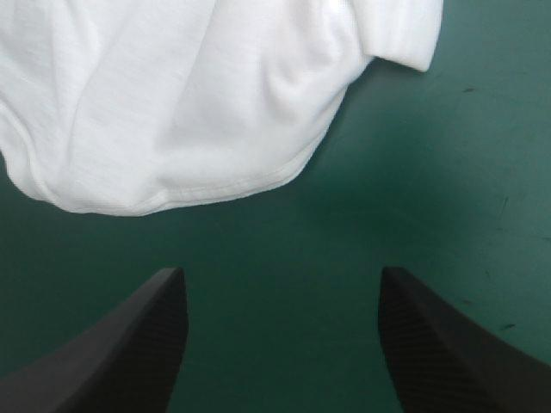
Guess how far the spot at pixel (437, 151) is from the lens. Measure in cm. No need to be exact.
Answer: 18 cm
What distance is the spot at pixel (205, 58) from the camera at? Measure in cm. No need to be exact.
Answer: 19 cm
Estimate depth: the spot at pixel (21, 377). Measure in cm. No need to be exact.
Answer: 7 cm
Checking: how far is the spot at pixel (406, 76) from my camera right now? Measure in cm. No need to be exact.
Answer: 18 cm
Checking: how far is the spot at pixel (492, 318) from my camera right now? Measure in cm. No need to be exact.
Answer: 18 cm
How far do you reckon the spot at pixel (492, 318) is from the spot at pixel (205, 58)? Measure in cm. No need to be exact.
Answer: 17 cm
